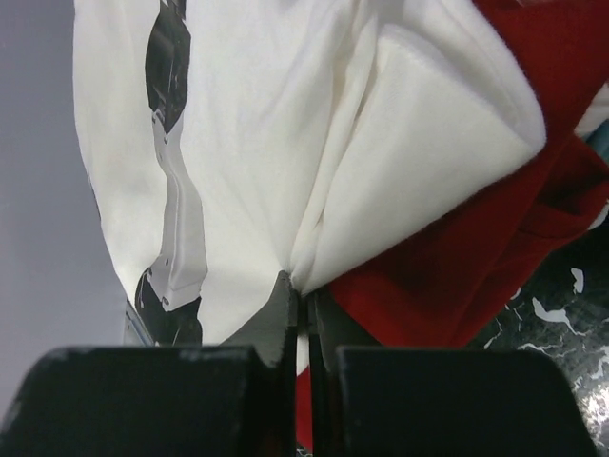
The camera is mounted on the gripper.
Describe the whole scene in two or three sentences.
A black gripper at the bottom of the view is closed on a bunched white cloth that fills much of the picture. A red cloth lies beneath it to the right, with bits of white and teal material at the right edge. A dark surface with white marks shows at the lower right, and a plain grey area fills the left side.
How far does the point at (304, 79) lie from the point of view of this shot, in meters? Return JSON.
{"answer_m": 0.104}
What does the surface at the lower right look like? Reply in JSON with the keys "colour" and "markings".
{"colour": "black or very dark", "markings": "white patches and specks"}
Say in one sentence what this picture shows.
A black gripper is pinching a white cloth, with a red cloth lying behind it.
